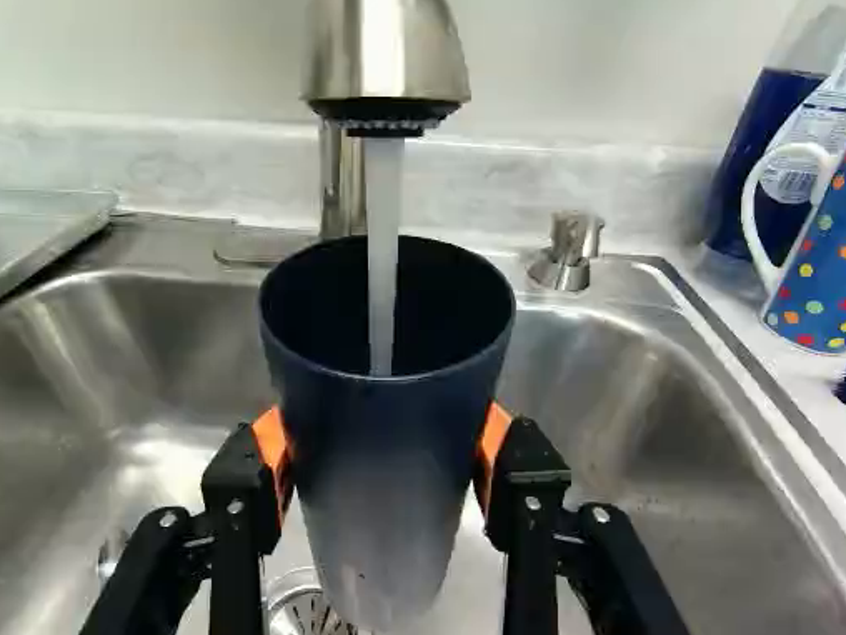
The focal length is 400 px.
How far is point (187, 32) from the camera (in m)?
0.367
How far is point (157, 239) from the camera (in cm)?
40.5
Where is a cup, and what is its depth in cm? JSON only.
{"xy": [833, 287], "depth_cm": 26.5}
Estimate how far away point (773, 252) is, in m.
0.317
